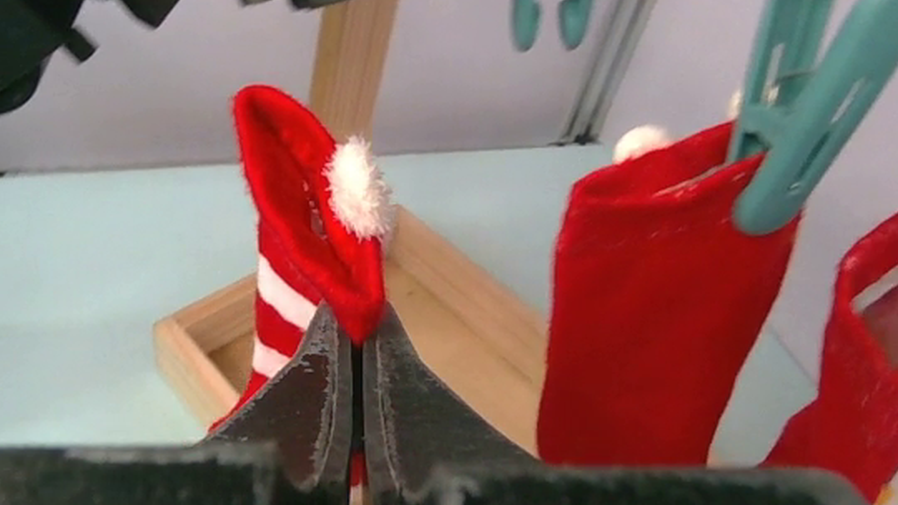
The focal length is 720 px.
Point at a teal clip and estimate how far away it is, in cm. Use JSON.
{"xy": [807, 102], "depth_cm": 14.8}
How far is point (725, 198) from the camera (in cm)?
15.7
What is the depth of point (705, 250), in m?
0.161
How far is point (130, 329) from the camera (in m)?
0.548
